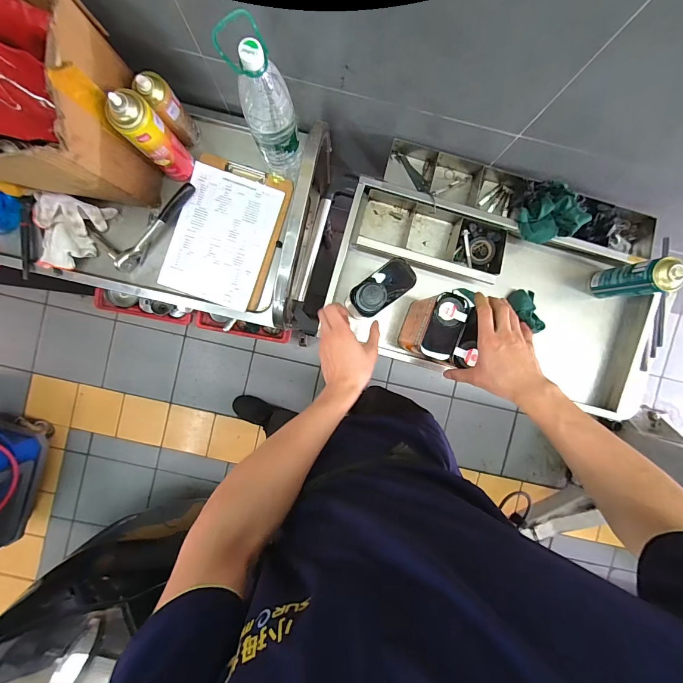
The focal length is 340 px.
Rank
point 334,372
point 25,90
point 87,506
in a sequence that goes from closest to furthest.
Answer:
point 334,372, point 25,90, point 87,506

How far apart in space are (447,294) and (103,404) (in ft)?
5.209

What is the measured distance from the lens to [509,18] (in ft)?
1.687

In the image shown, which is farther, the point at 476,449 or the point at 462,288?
the point at 476,449

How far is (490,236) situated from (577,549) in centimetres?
155.1

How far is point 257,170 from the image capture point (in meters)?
0.794

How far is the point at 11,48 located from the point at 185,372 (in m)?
1.174

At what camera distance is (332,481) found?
0.410m

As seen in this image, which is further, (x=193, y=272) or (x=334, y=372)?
(x=193, y=272)

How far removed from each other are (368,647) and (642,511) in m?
0.376

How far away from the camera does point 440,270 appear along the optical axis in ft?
2.365

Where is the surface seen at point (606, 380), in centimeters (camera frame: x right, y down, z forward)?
(62.1, 9.2, 80.5)

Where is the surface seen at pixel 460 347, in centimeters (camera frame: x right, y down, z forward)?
(20.6, 1.0, 59.5)

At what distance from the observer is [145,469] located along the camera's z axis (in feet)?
5.026

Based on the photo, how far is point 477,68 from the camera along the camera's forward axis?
0.574 metres

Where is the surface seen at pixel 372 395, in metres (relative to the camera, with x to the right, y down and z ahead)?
(0.088, 0.153, 0.966)

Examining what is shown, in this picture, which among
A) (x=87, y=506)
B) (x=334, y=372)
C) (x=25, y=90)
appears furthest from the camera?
(x=87, y=506)

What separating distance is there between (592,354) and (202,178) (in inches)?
39.29

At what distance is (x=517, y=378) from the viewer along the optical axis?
0.496m

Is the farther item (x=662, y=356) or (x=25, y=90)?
(x=662, y=356)

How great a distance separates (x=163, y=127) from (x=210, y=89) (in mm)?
158

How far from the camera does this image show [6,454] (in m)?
1.206

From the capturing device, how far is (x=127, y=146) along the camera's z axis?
25.92 inches
